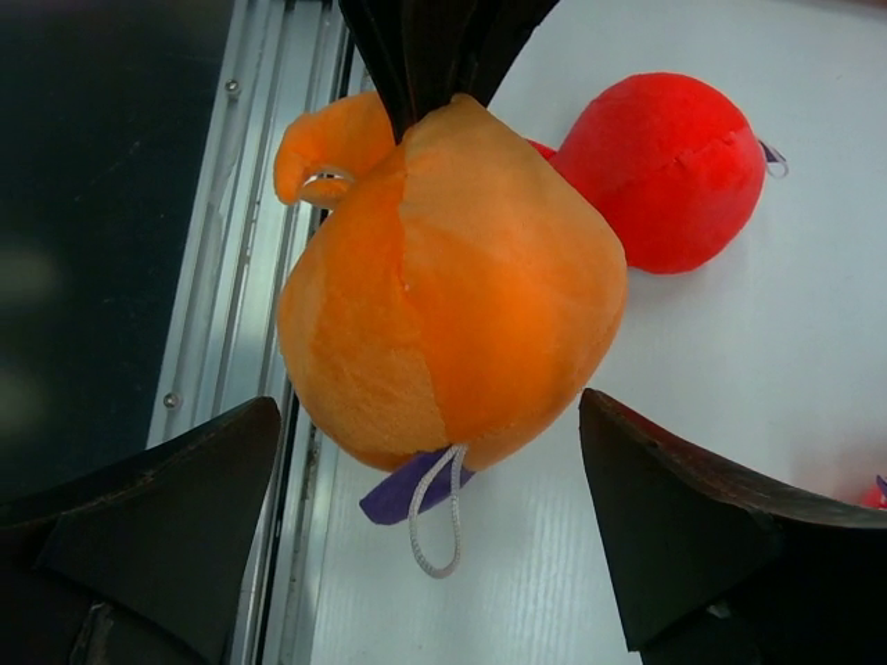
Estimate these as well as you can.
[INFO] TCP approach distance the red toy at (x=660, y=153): 177 millimeters
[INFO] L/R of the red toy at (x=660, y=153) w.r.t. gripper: right
